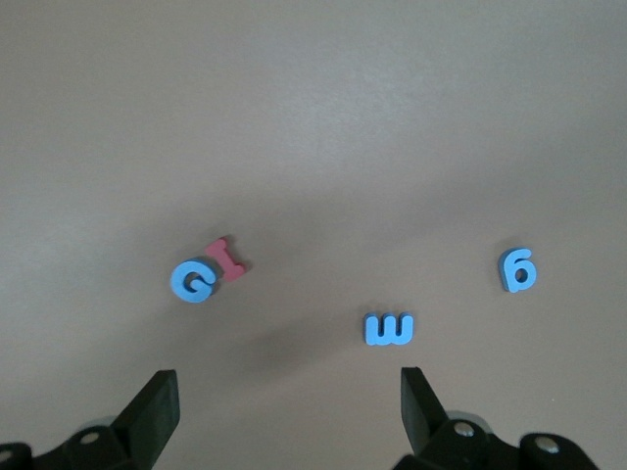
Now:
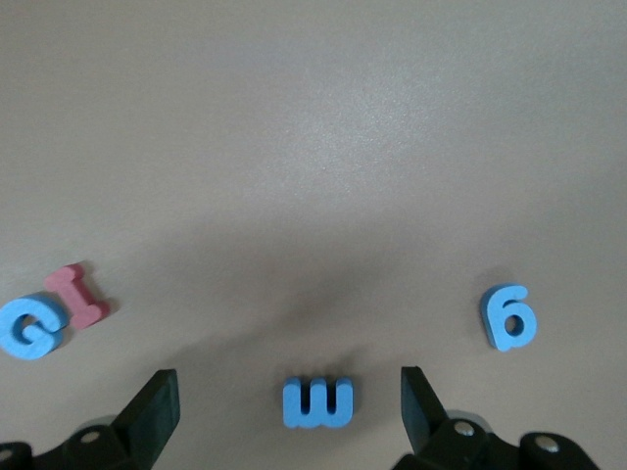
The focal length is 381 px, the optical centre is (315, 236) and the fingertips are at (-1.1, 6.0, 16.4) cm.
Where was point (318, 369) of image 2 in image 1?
[388, 307]
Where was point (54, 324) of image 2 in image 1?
[211, 278]
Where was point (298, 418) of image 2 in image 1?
[375, 339]
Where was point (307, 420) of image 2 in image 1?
[381, 340]
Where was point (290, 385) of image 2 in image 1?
[371, 317]
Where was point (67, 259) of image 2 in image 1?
[218, 234]
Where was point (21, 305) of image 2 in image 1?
[189, 266]
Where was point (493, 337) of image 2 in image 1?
[507, 284]
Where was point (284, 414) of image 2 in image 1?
[366, 336]
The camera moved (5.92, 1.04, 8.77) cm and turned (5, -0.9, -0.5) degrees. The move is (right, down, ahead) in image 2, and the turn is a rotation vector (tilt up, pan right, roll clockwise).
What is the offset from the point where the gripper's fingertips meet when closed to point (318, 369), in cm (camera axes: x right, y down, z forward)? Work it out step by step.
In image 1: (388, 307)
Lens distortion: small
With the camera's turn undone = (388, 307) rotated by (-5, 0.9, 0.5) degrees = (395, 343)
Disparity in x = 395 - 318 = 77 px
Pixels from centre = 395 - 315 = 80 px
Depth = (focal length * move right - pixels from centre * move ahead) / disparity = (381 * 5.92 - 80 * 8.77) / 77 = (2255.52 - 701.6) / 77 = 1553.92 / 77 = 20.2 cm
Right of the camera = (x - centre x) * depth / focal length = (318 - 315) * 20.2 / 381 = 0.2 cm
Down from the camera = (y - centre y) * depth / focal length = (369 - 236) * 20.2 / 381 = 7.1 cm
Offset = (right, down, depth) - fingertips = (0.2, 7.1, 20.2) - (-1.1, 6.0, 16.4) = (1.3, 1.1, 3.8) cm
Would closing now pinch that exact spot? no
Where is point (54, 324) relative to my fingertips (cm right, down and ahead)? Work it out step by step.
In image 1: (211, 278)
Lens distortion: small
With the camera's turn undone = (211, 278) rotated by (-5, 0.9, 0.5) degrees = (216, 311)
Disparity in x = 216 - 54 = 162 px
Pixels from centre = 216 - 315 = -99 px
Depth = (focal length * move right - pixels from centre * move ahead) / disparity = (381 * 5.92 - (-99) * 8.77) / 162 = (2255.52 - (-868.23)) / 162 = 3123.75 / 162 = 19.3 cm
Right of the camera ≈ -13.4 cm
Down from the camera ≈ 4.5 cm
Offset = (right, down, depth) - fingertips = (-13.4, 4.5, 19.3) - (-1.1, 6.0, 16.4) = (-12.3, -1.5, 2.9) cm
Would closing now pinch that exact spot? no
